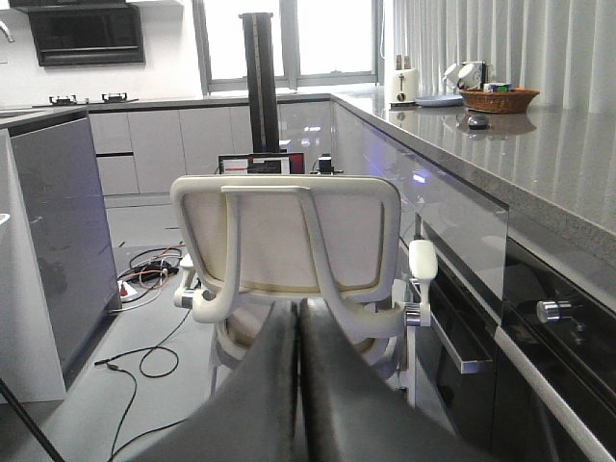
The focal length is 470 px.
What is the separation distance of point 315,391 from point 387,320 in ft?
2.789

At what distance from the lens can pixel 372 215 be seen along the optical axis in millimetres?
820

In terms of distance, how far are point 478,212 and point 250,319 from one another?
0.519 m

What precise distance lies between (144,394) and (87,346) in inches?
16.59

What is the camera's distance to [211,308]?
0.944m

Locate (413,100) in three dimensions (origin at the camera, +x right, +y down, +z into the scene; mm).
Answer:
(534, -501, 2197)

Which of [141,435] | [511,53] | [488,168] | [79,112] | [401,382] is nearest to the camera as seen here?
[488,168]

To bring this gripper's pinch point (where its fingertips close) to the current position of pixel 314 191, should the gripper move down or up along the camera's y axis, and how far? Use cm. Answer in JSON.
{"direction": "up", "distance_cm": 6.0}

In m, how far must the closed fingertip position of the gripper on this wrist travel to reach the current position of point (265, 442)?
0.059

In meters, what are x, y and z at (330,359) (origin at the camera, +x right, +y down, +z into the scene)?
(0.006, 0.027, 0.086)

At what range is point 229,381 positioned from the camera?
3.18 inches

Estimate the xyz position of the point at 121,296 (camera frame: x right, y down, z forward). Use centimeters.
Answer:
(-85.7, 42.8, 233.7)

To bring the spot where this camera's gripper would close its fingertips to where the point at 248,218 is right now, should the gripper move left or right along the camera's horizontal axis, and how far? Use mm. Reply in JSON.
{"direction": "left", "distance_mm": 88}

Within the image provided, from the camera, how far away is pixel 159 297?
7.566 ft

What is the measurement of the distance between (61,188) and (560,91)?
186.9cm

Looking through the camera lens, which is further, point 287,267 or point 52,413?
point 52,413

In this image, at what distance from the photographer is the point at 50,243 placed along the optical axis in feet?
5.278

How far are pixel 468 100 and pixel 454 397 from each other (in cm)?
113.0

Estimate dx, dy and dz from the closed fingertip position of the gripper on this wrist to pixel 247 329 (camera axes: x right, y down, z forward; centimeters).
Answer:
(-10.7, 23.0, 90.9)

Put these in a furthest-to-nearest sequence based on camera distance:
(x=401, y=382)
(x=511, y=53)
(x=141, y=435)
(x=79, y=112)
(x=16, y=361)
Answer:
(x=511, y=53) → (x=79, y=112) → (x=16, y=361) → (x=141, y=435) → (x=401, y=382)

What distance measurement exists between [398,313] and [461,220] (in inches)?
11.28

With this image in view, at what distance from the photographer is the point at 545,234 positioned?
70.7 cm

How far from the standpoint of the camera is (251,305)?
0.988 meters

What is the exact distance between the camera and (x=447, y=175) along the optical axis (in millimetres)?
1164

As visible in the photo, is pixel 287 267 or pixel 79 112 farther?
pixel 79 112

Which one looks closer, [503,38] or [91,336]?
[91,336]

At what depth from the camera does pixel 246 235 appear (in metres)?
0.881
